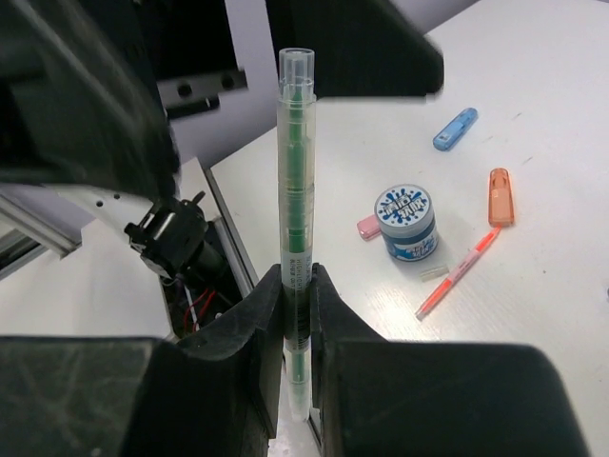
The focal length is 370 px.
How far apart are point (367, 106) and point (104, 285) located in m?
0.540

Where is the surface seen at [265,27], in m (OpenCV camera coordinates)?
(-0.081, -0.343, 0.641)

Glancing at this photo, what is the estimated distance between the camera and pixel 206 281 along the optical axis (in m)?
0.515

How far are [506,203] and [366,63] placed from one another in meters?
0.375

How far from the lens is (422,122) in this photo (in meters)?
0.578

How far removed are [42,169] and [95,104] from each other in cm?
3.7

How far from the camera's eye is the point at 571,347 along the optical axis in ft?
1.117

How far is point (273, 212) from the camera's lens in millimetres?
579

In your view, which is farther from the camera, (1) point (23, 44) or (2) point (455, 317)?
(2) point (455, 317)

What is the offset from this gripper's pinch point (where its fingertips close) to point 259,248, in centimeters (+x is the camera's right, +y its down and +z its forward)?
(-7.2, 1.3, 39.8)

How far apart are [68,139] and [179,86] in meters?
0.081

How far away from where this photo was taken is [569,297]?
36.5 cm

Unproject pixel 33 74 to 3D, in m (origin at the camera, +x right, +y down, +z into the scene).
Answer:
(-0.057, -0.031, 0.076)

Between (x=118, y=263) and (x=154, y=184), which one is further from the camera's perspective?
(x=118, y=263)

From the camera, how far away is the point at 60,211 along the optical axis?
2.270 ft

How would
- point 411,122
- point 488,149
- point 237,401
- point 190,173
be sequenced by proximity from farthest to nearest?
point 190,173
point 411,122
point 488,149
point 237,401

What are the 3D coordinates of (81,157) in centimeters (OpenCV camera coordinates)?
(-4.9, -1.4, 7.8)

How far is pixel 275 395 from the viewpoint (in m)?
0.113

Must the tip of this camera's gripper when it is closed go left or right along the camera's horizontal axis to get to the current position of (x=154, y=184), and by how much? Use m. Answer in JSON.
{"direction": "left", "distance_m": 0.021}

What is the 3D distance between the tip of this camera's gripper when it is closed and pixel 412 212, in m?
0.282

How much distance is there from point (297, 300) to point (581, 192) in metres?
0.438

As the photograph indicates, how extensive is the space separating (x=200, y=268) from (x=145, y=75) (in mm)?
392

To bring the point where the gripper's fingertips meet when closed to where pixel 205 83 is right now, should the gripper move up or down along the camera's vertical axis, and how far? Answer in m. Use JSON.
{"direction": "up", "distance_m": 0.079}

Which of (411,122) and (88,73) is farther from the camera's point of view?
(411,122)

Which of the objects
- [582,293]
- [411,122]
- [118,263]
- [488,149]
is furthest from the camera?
[118,263]

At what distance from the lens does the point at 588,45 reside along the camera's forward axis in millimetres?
551

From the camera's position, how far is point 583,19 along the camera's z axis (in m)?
0.587
